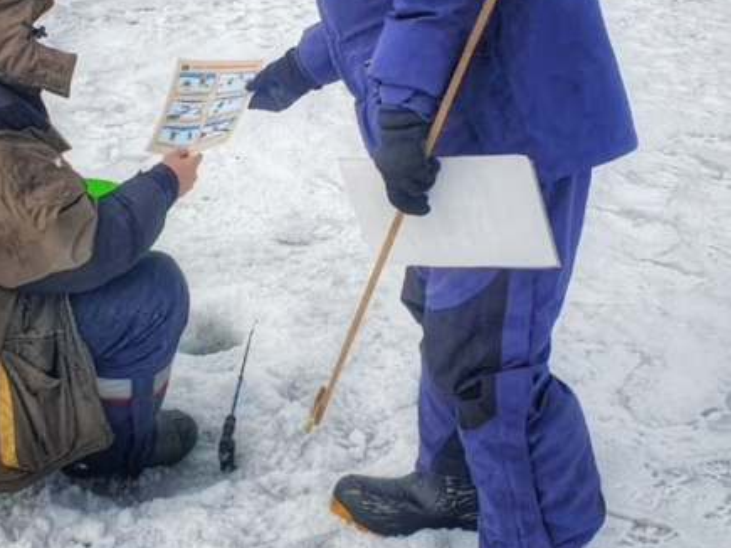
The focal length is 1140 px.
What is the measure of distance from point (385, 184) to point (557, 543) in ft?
2.63

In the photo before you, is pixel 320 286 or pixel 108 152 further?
pixel 108 152

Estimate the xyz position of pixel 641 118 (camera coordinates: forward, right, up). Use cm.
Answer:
(505, 119, 68)

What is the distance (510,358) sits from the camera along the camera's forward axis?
7.24 ft

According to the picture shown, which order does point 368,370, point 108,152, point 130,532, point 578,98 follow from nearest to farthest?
point 578,98
point 130,532
point 368,370
point 108,152

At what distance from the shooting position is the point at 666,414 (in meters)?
3.13

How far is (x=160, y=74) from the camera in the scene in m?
5.36

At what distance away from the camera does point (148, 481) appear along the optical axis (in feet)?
9.50

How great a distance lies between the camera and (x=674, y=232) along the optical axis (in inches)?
161

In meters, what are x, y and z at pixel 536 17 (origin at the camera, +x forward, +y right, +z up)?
(2.07, 0.31, 0.47)

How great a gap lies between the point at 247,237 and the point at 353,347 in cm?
80

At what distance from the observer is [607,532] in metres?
2.70

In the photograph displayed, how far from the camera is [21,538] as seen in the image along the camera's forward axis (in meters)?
2.53

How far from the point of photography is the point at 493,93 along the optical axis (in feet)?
6.95

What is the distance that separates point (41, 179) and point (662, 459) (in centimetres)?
168

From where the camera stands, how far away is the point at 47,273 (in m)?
2.29

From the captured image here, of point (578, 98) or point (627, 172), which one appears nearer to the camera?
point (578, 98)

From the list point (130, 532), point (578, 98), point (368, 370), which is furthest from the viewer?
point (368, 370)

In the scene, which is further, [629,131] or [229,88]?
[229,88]

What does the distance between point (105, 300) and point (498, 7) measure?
1.10 meters

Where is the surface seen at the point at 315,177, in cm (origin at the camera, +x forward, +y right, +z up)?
(445, -20, 38)

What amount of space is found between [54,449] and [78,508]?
0.24 m

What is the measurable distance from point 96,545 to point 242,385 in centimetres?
77
